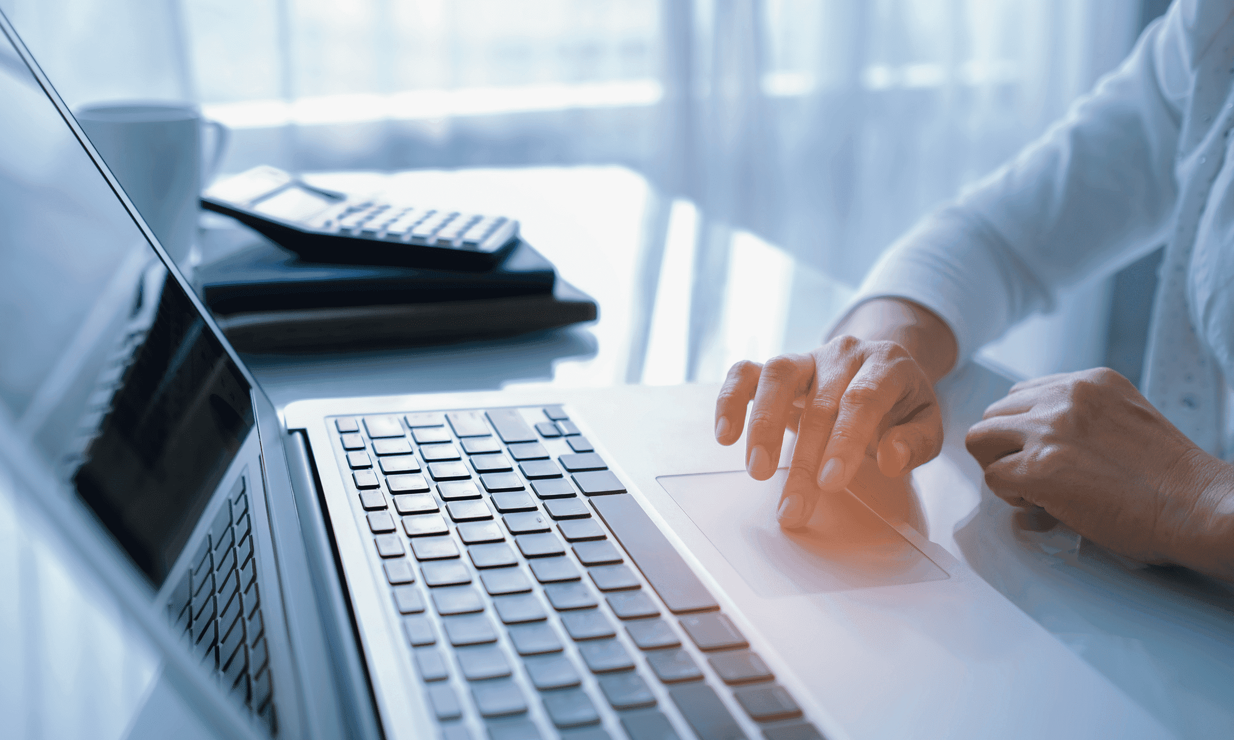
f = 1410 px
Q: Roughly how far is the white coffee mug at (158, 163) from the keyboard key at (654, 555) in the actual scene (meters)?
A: 0.400 m
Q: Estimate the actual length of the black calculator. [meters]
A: 0.174 m
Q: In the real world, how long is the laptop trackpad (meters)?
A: 0.113 m
